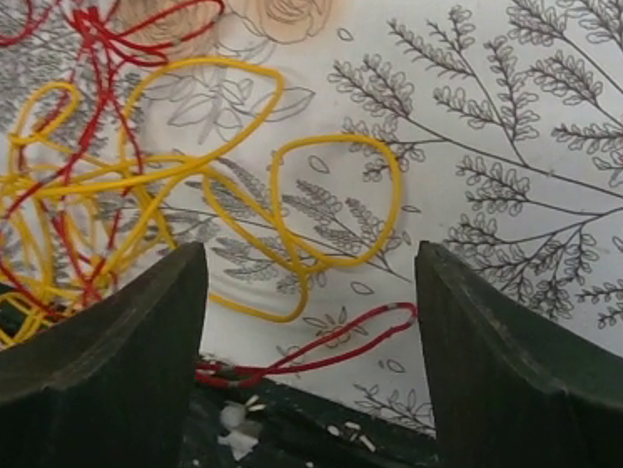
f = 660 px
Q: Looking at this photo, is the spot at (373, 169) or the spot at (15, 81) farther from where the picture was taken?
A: The spot at (15, 81)
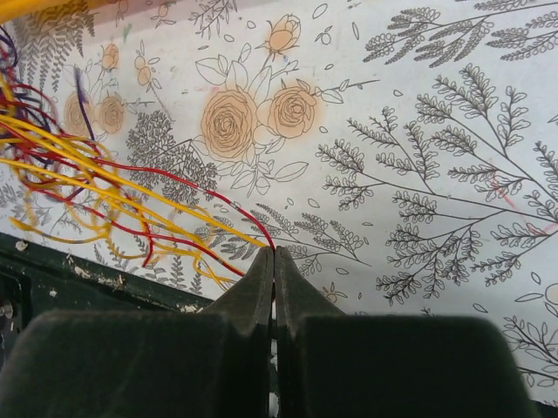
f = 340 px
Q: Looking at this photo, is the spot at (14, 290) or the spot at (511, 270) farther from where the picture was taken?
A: The spot at (14, 290)
